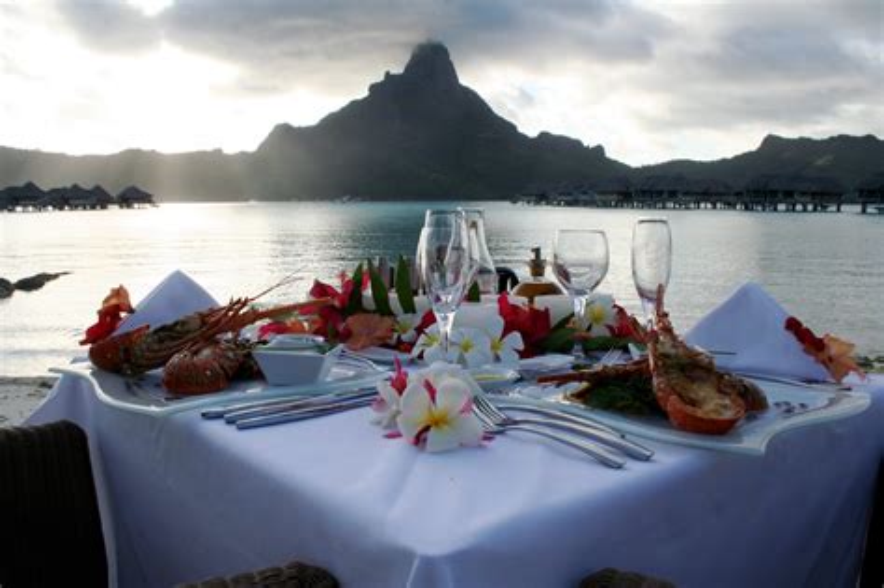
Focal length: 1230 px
Q: At what distance from the camera does the silver knife at x=280, y=402 appear, in m? No need to be exact.
A: 1.3 meters, roughly.
Q: Estimate depth: the white plate at x=743, y=432. Report lengths in m. No need to be exact.
A: It's 1.1 meters away.
Q: Between the lobster at x=191, y=346 and the spot at pixel x=793, y=462, which is further from where the shot was taken?
A: The lobster at x=191, y=346, I'd say.
